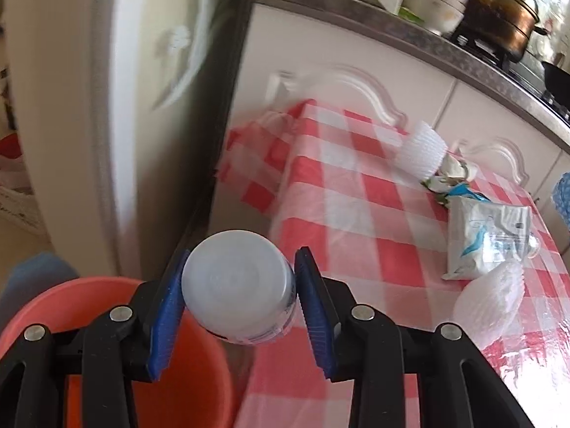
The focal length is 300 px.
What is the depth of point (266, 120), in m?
0.57
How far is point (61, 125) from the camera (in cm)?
31.4
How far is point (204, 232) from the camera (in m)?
0.94
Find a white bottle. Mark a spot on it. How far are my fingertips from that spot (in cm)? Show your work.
Where the fingertips would meet: at (246, 258), depth ≈ 13.1 cm
White bottle: at (237, 279), depth ≈ 9.4 cm
Ahead = object depth - fingertip depth = 9.4 - 13.1 = -3.7 cm
Right of the fingertips ≈ -0.3 cm
Down from the fingertips ≈ -0.3 cm
Total distance = √(ahead² + right² + down²) = √((-3.7)² + (-0.3)² + (-0.3)²) = 3.7 cm
